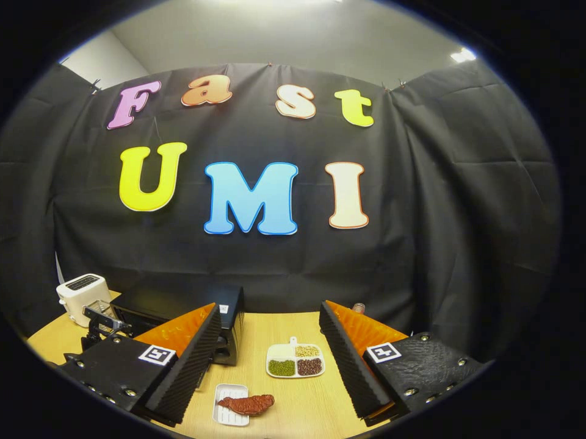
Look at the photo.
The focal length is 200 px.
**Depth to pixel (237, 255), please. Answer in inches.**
About 26.6 in from the camera.

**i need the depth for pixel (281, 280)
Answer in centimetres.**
Around 70.0 cm.

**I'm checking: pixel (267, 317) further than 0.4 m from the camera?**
yes

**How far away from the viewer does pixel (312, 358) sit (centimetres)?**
Estimated at 40.3 cm.

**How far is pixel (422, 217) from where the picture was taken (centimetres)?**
Pixel (422, 217) sits about 71.6 cm away.

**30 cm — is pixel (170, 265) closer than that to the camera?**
no

